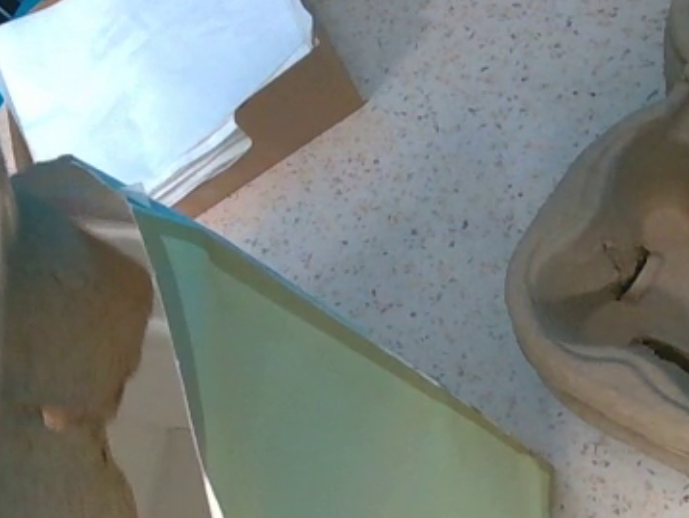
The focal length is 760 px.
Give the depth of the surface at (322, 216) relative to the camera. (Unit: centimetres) 42.9 centimetres, roughly.
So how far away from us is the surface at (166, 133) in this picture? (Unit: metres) About 0.445 metres from the camera.
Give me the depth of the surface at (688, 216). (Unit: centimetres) About 28.6 centimetres.
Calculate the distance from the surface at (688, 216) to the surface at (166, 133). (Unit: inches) I get 11.2 inches.
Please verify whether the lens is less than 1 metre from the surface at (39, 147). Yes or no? Yes
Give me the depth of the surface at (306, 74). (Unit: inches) Around 16.2 inches.
